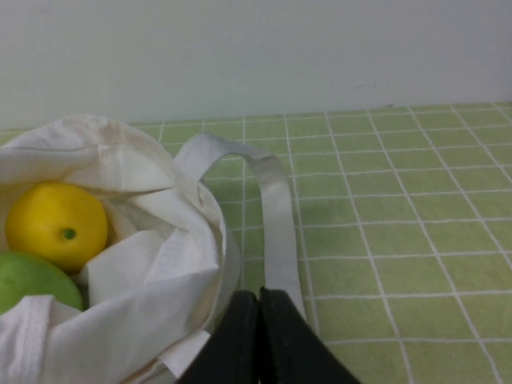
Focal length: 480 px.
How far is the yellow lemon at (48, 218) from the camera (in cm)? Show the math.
Actual size ~ 6.3 cm
Opposite edges: (12, 204), (108, 243)
Apparent size = sqrt((108 - 12)**2 + (243 - 204)**2) = 104 px
Distance from the camera = focal length * actual size / apparent size = 480 * 6.3 / 104 = 29.1 cm
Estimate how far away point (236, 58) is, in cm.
54.3
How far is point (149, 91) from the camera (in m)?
0.569
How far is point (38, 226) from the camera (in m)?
0.293
